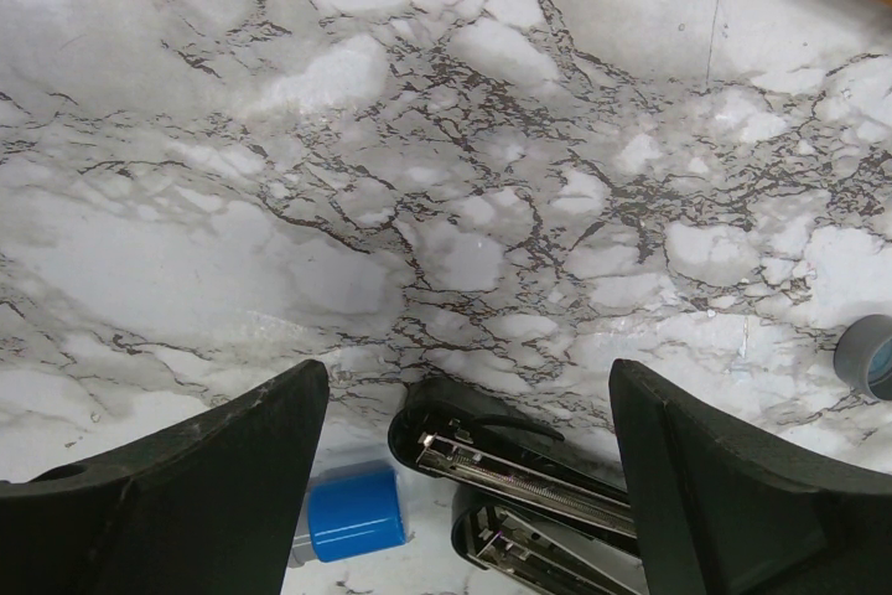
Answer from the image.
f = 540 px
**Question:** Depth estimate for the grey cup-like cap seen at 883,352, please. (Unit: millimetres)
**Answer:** Roughly 224 mm.

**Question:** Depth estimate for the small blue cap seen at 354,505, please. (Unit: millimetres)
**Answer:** Roughly 188 mm.

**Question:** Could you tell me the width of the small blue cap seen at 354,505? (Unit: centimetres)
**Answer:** I'd put it at 3.1 cm.

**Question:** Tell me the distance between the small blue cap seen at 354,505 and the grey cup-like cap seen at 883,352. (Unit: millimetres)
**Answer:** My estimate is 222 mm.

